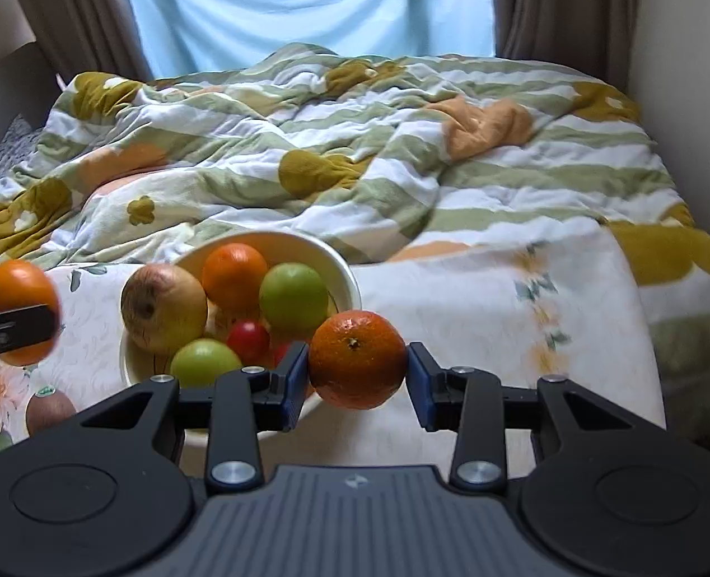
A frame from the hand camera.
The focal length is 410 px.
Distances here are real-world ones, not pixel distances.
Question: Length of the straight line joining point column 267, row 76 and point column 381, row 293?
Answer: 97.0 centimetres.

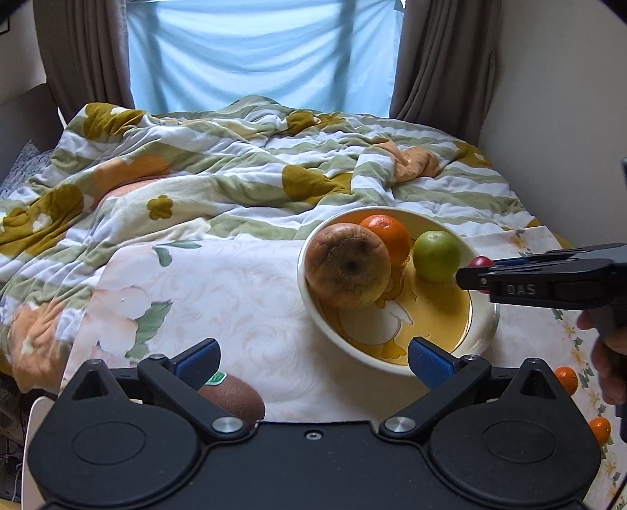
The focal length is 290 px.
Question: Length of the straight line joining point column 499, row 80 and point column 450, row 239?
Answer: 120.9 centimetres.

